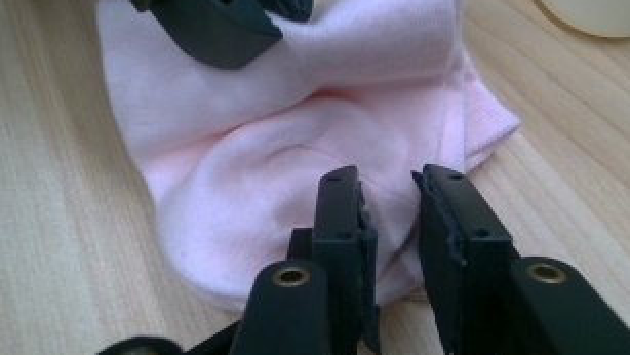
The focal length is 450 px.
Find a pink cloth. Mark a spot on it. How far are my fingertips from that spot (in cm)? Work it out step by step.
Where the fingertips would meet: at (387, 198), depth ≈ 11.2 cm
Pink cloth: at (364, 95), depth ≈ 9.9 cm
Ahead = object depth - fingertip depth = 9.9 - 11.2 = -1.3 cm
Right of the fingertips ≈ -0.6 cm
Down from the fingertips ≈ -2.4 cm
Straight-line distance = √(ahead² + right² + down²) = √((-1.3)² + (-0.6)² + (-2.4)²) = 2.8 cm
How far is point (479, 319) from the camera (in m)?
0.07
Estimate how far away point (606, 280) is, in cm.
12.0
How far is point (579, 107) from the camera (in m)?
0.15
